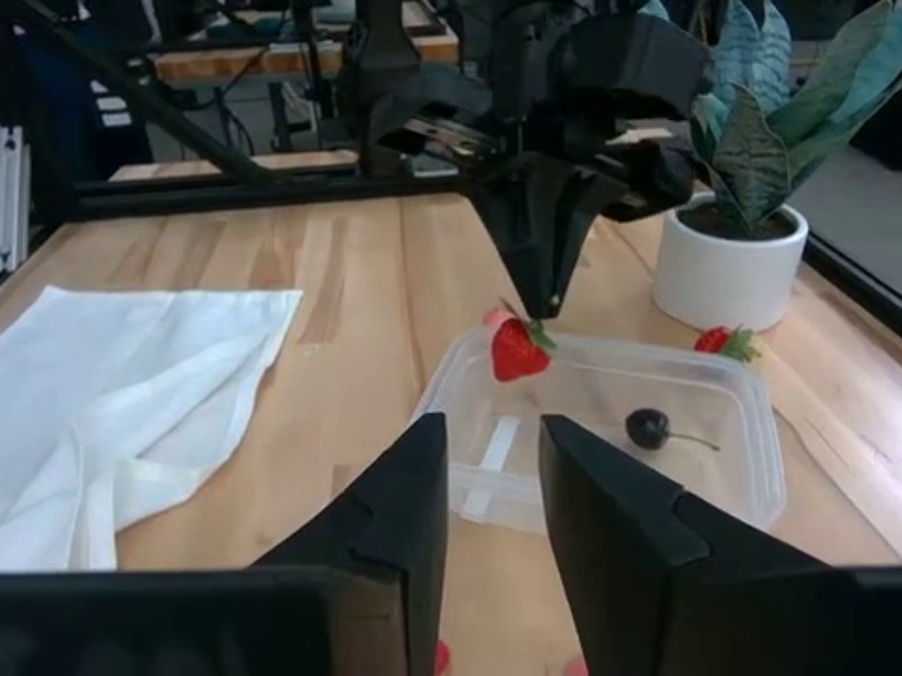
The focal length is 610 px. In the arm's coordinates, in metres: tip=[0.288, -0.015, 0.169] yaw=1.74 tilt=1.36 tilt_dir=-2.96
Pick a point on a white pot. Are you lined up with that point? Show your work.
White pot: pixel (726, 267)
Where the gripper would land if lowered straight down: below the image
Offset right in the image ≈ 0.178 m
Offset up in the image ≈ 0.305 m
Image right, in the arm's axes = (cos(yaw), sin(yaw)) = (cos(1.74), sin(1.74)) = (-0.168, 0.986)
Image up, in the arm's axes = (-sin(yaw), cos(yaw)) = (-0.986, -0.168)
Move = offset right × image right + offset up × image up = 0.178 × (-0.168, 0.986) + 0.305 × (-0.986, -0.168) = (-0.331, 0.124) m
New position = tip + move = (0.288, -0.015) + (-0.331, 0.124) = (-0.043, 0.109) m
Length of the move = √((-0.331)² + 0.124²) = 0.353 m
Lined up (within 0.02 m)? 0.353 ≥ 0.02, so no
